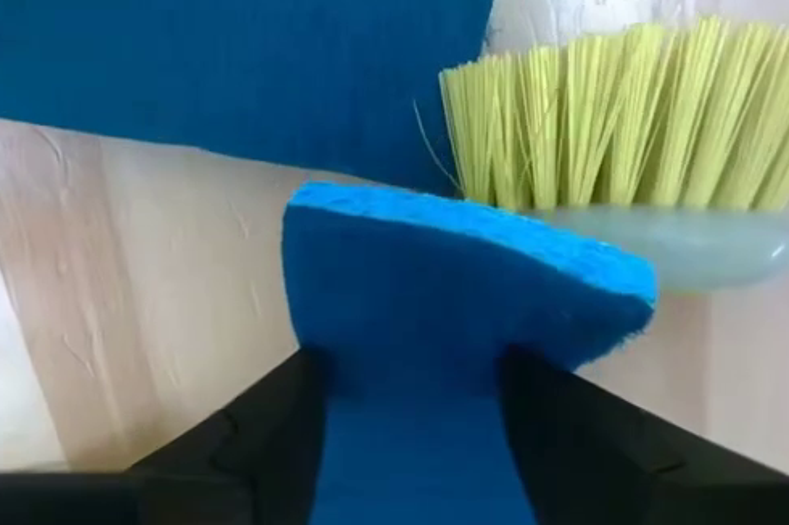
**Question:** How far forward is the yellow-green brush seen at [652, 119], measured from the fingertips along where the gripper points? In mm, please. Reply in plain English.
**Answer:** Moving straight along its axis, the tool tip reaches the level of the yellow-green brush seen at [652, 119] after 21 mm.

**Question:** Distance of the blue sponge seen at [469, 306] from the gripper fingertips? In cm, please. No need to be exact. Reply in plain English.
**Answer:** The blue sponge seen at [469, 306] is located 2 cm from the end effector's fingertips.

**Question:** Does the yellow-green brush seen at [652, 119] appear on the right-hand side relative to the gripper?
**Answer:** yes

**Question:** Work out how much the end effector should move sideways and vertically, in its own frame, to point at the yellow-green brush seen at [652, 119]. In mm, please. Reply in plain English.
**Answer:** The sideways and vertical offset from the gripper's axis to the yellow-green brush seen at [652, 119] is 52 mm to the right and 48 mm up.

